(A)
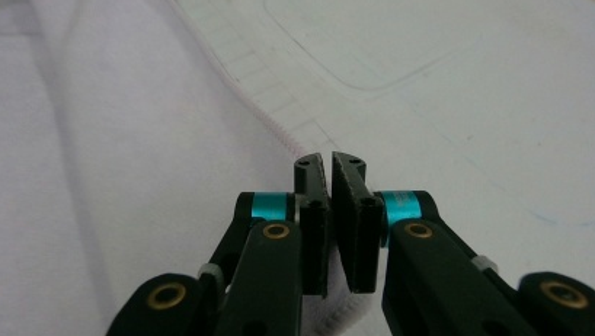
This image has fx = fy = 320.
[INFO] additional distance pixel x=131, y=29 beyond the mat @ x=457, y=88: 3.8 centimetres
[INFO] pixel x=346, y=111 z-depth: 20.7 centimetres
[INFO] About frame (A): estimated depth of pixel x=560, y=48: 23.9 centimetres
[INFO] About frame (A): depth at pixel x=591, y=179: 18.2 centimetres
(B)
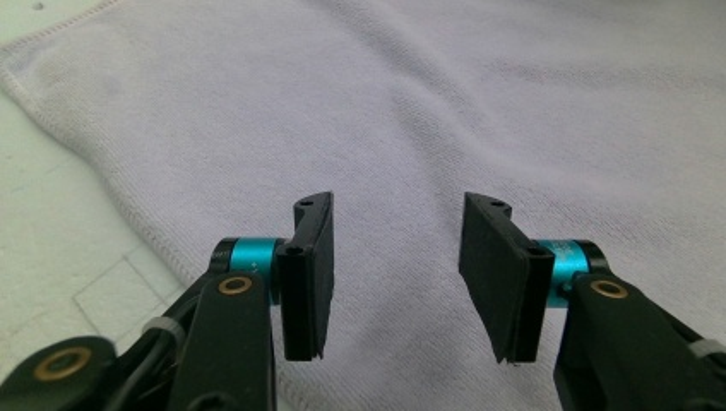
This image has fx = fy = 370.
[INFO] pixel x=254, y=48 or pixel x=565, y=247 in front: pixel x=565, y=247
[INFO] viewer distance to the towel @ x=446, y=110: 17.4 centimetres
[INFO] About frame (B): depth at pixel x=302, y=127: 16.6 centimetres
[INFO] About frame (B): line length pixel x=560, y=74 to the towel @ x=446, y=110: 6.8 centimetres
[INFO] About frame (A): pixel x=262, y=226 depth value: 7.2 centimetres
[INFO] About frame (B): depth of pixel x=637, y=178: 15.7 centimetres
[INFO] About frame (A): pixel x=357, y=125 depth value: 20.1 centimetres
